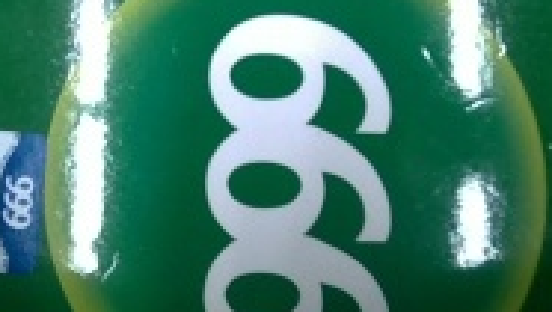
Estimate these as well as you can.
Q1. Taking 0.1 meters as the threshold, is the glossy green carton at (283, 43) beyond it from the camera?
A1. No.

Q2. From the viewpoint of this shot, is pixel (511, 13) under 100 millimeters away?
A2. Yes.

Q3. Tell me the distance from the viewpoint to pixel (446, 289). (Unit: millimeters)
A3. 69 millimeters.

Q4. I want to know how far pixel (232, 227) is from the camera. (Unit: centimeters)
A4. 6.6 centimeters.

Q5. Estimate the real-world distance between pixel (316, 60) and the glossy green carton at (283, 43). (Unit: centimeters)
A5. 0.4 centimeters.

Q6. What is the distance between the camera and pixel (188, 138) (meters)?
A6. 0.066 meters.

